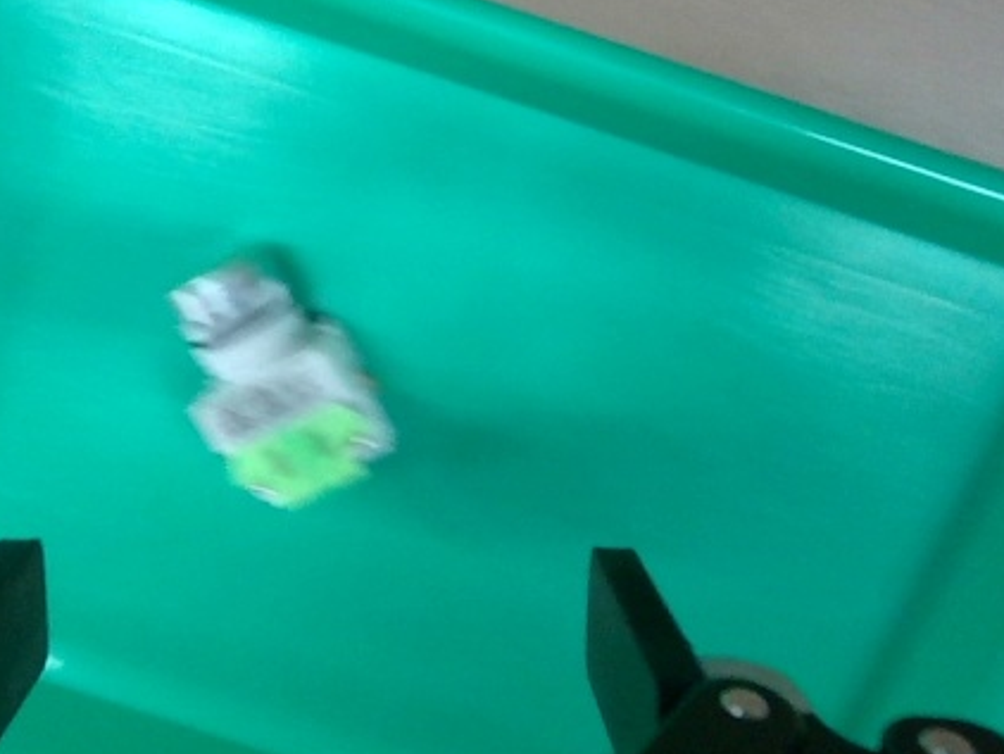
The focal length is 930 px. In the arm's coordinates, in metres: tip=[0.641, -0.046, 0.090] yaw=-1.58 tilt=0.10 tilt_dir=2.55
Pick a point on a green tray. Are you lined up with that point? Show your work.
Green tray: at (753, 338)
Where the gripper would land: (350, 454)
Gap right in the picture ≈ 0.107 m
Gap up in the picture ≈ 0.022 m
Picture right, in the arm's axes = (cos(yaw), sin(yaw)) = (cos(-1.58), sin(-1.58)) = (-0.009, -1.000)
Picture up, in the arm's axes = (-sin(yaw), cos(yaw)) = (1.000, -0.009)
Move = gap right · picture right + gap up · picture up = 0.107 · (-0.009, -1.000) + 0.022 · (1.000, -0.009) = (0.021, -0.107) m
New position = tip + move = (0.641, -0.046) + (0.021, -0.107) = (0.662, -0.153) m
Length of the move = √(0.021² + (-0.107)²) = 0.109 m
Lined up (within 0.02 m)? 0.109 ≥ 0.02, so no
